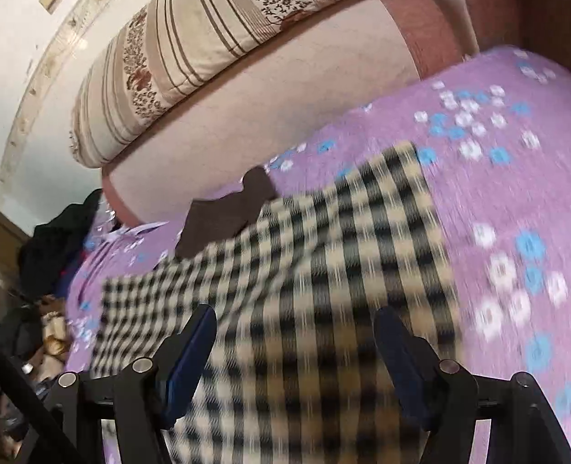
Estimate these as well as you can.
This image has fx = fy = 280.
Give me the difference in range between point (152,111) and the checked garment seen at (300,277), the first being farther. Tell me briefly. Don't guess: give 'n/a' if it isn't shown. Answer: Depth-wise, point (152,111) exceeds the checked garment seen at (300,277) by 20.3cm.
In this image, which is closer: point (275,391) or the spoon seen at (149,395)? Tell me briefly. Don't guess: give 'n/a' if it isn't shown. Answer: n/a
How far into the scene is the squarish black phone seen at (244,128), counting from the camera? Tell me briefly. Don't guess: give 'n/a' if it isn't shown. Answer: n/a
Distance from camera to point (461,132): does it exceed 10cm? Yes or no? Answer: yes
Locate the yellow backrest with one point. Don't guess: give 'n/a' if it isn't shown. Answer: n/a
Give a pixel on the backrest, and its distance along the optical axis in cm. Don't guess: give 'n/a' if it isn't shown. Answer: (263,103), 41.4cm
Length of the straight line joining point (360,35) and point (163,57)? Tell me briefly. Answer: From point (360,35) to point (163,57) it is 31.9cm.
